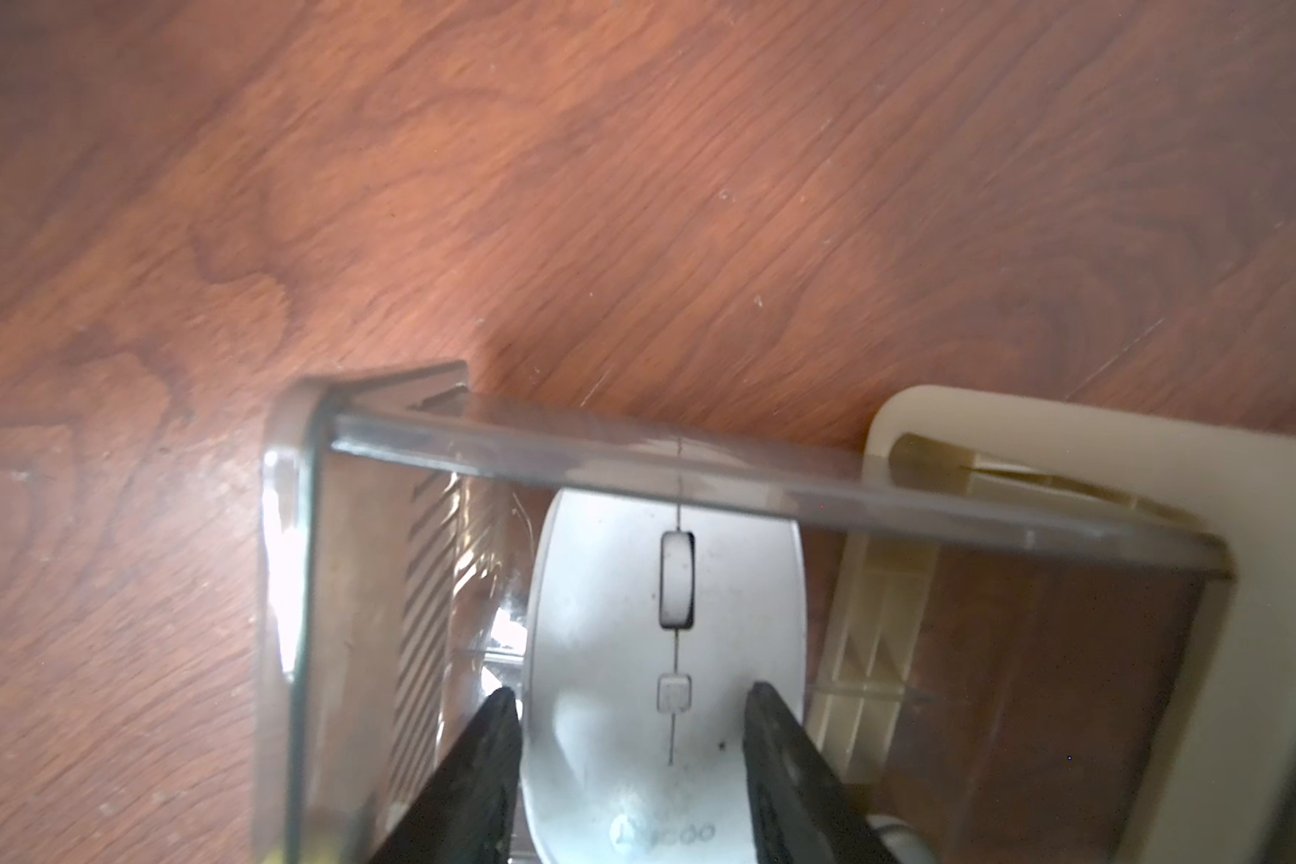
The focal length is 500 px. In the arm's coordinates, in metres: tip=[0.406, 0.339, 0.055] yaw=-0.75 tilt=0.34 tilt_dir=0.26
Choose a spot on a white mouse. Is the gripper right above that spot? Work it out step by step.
White mouse: at (664, 650)
Where the gripper would land: (645, 721)
Error right in the image ≈ 0.003 m
Error up in the image ≈ 0.015 m
Image right, in the arm's axes = (cos(yaw), sin(yaw)) = (cos(-0.75), sin(-0.75)) = (0.732, -0.682)
Image up, in the arm's axes = (-sin(yaw), cos(yaw)) = (0.682, 0.732)
Move = error right * image right + error up * image up = 0.003 * (0.732, -0.682) + 0.015 * (0.682, 0.732) = (0.012, 0.009) m
New position = tip + move = (0.406, 0.339) + (0.012, 0.009) = (0.418, 0.348) m
Length of the move = sqrt(0.012^2 + 0.009^2) = 0.015 m
Lined up (within 0.02 m)? 0.015 < 0.02, so yes
